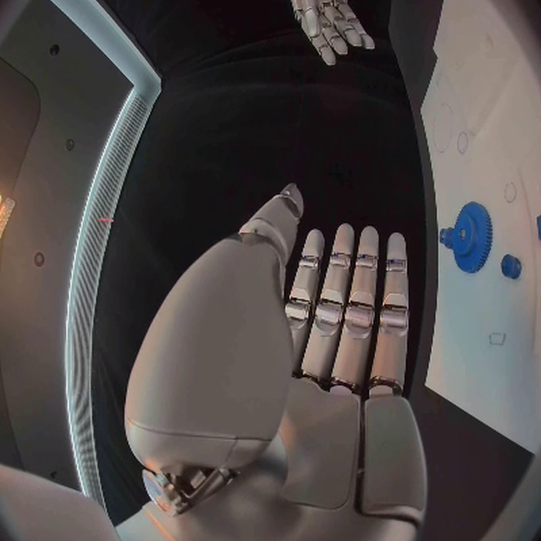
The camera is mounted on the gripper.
Depth reading at the spot at pixel [219, 158]? Roughly is fine. Tell me briefly. Looks like 0.69 metres.
Checking: how far is the spot at pixel [244, 85] from my camera right now? Roughly is fine. Tell me briefly. 0.73 metres, roughly.
How far away from the viewer does the spot at pixel [141, 142] sit? Roughly is fine. Tell me briefly. 1.02 metres, roughly.
For the spot at pixel [382, 102] and the spot at pixel [121, 92], whose distance to the camera is larger? Tell me briefly. The more distant is the spot at pixel [121, 92].
Work out how far the spot at pixel [141, 142] is from the spot at pixel [121, 92]. Roughly is fine. Tell me briefly. About 0.44 metres apart.
